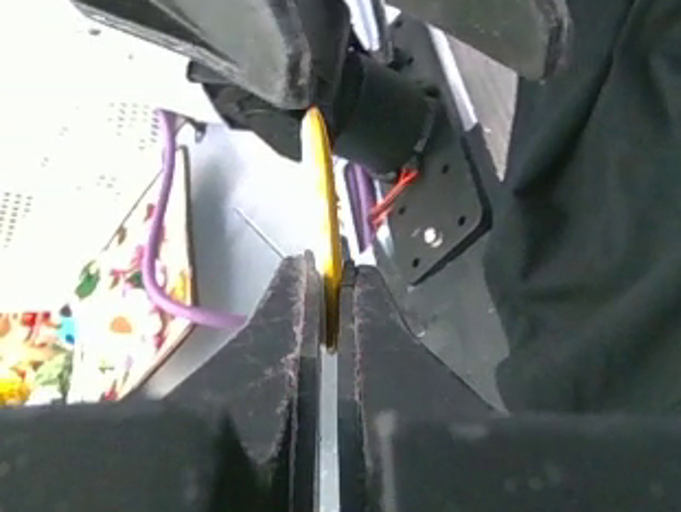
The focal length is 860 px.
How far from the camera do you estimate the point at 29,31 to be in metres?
0.459

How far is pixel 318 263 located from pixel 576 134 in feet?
0.979

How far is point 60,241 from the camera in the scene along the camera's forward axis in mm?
907

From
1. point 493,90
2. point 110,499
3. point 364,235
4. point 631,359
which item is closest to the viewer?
point 110,499

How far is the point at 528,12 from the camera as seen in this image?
7.01 inches

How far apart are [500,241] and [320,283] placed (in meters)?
0.307

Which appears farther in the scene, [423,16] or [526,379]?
[526,379]

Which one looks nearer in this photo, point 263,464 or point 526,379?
point 263,464

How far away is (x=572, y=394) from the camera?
14.45 inches

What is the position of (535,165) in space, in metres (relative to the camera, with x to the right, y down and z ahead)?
(0.095, -0.045, 0.417)

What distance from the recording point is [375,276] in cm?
13.1

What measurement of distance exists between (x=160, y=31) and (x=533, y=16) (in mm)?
79

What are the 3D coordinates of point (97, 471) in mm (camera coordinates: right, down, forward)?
(-9, 8, 34)

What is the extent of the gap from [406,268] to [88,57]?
0.212 meters

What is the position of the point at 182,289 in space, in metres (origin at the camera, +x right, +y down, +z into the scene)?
(-0.131, 0.027, 0.723)

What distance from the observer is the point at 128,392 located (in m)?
0.747

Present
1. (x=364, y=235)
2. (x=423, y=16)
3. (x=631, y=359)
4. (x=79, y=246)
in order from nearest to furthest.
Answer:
1. (x=423, y=16)
2. (x=631, y=359)
3. (x=364, y=235)
4. (x=79, y=246)

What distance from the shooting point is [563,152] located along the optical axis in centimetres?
41.0

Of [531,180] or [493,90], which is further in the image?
[493,90]

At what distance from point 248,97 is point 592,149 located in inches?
6.85

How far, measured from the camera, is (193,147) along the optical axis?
2.750 feet

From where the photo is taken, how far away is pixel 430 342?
46.6cm

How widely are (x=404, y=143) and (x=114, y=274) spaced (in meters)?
0.427
